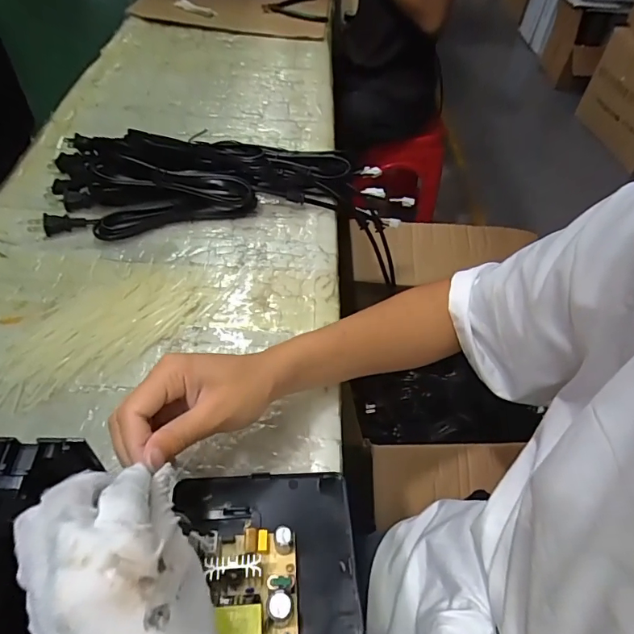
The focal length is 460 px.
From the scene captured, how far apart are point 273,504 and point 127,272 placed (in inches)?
11.73

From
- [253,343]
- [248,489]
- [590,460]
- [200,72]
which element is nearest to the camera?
[590,460]

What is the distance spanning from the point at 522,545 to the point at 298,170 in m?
0.476

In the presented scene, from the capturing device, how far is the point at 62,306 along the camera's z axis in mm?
454

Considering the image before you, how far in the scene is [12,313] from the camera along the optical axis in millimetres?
446

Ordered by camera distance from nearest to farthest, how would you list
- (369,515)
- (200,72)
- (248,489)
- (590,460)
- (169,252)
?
(590,460), (248,489), (169,252), (369,515), (200,72)

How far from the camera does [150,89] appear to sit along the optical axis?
2.612 feet

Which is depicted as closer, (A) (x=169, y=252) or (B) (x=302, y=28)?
(A) (x=169, y=252)

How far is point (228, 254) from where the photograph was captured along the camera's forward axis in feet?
1.725

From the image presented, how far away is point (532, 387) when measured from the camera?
1.304ft

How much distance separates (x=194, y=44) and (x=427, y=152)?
75.0cm

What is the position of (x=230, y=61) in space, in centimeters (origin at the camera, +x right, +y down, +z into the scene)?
(-16.0, -47.2, 85.5)

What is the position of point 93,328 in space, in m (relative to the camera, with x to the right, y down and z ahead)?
(-0.210, 0.011, 0.436)

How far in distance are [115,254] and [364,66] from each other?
36.58 inches

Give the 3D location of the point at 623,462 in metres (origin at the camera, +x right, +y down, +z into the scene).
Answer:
(0.157, 0.075, 0.237)

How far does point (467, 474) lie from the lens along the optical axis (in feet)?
2.202

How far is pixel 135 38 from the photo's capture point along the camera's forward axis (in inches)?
35.34

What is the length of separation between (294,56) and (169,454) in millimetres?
862

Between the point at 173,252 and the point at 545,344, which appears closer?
the point at 545,344

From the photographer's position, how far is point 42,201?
55.9 cm

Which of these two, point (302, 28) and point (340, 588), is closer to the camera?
point (340, 588)

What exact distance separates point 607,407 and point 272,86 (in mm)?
746

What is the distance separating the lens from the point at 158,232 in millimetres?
544
